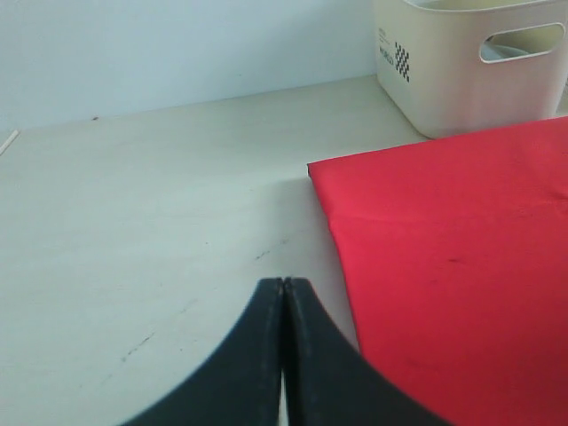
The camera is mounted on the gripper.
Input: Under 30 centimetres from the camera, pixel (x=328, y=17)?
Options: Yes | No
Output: No
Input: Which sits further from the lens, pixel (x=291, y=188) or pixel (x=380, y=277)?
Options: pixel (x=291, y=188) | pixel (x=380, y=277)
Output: pixel (x=291, y=188)
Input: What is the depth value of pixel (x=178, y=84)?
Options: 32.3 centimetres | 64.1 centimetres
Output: 64.1 centimetres
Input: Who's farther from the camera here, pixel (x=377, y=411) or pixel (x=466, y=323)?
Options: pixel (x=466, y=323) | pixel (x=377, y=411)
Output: pixel (x=466, y=323)
